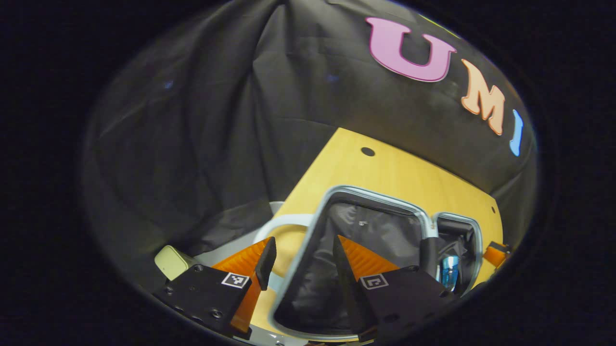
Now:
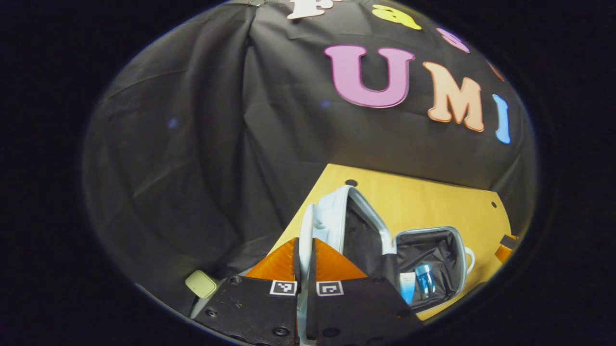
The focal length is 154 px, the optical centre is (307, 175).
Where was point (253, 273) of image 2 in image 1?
on the gripper
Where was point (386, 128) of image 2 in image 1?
[415, 100]
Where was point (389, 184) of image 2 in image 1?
[404, 164]
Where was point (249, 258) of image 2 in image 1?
[227, 231]
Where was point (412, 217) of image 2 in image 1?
[429, 205]
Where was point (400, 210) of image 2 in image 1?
[417, 194]
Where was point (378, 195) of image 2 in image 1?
[394, 173]
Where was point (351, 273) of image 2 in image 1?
on the gripper
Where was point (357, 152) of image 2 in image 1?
[377, 119]
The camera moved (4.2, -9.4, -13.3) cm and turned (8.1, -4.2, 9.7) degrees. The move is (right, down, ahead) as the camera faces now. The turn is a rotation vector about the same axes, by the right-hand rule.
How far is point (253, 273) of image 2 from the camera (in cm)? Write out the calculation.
Same point in image 1: it moves with the camera, so can't triangulate
Depth by eye ≈ 7.4 cm
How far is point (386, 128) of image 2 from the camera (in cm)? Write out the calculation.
Same point in image 1: (415, 100)
Lens distortion: too large to triangulate
Depth by eye ≈ 52.6 cm
